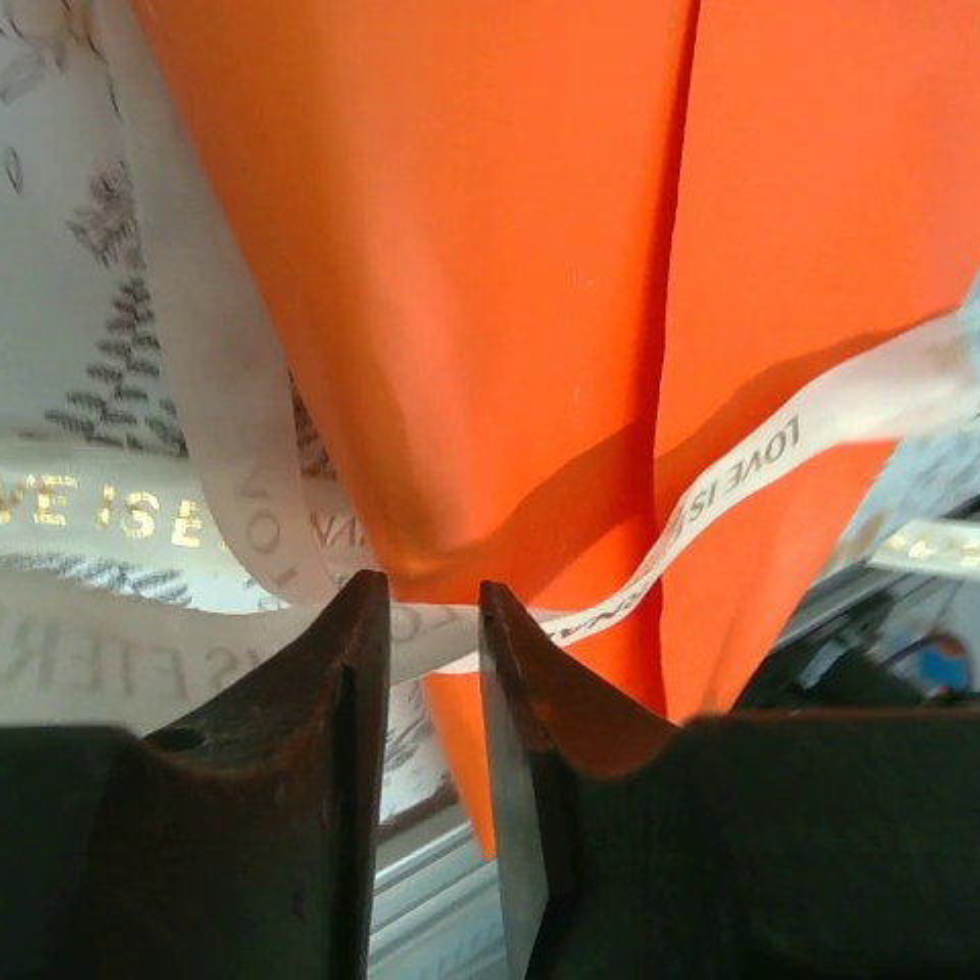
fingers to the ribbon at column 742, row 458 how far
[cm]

11.1

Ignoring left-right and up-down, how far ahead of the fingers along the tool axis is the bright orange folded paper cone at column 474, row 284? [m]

0.041

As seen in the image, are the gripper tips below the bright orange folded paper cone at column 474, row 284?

yes

